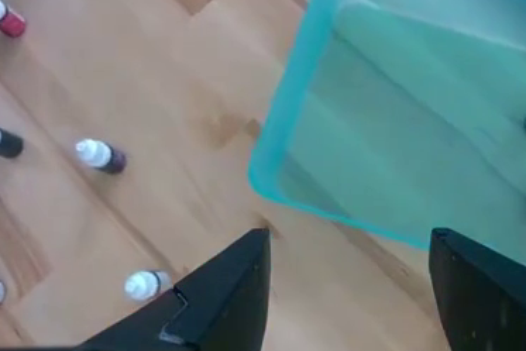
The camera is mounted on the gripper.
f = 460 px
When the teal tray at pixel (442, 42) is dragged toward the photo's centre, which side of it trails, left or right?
Right

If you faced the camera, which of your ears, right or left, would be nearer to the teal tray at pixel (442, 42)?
Left

